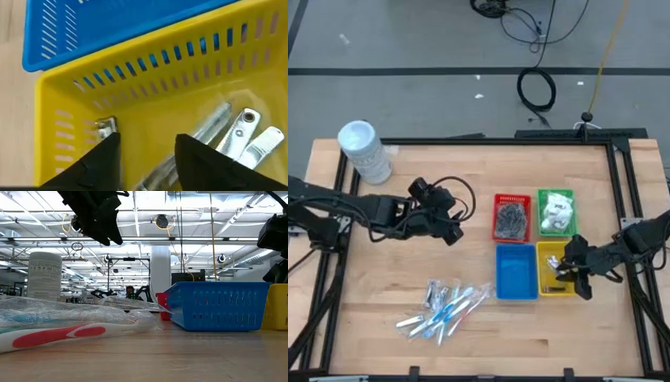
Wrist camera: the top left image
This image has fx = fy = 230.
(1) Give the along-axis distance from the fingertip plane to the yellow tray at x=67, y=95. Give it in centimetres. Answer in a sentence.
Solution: Ignoring sideways offset, the yellow tray at x=67, y=95 is ahead of the fingertips along the tool axis by 4.3 cm.
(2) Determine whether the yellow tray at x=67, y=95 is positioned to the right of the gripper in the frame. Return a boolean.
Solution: false
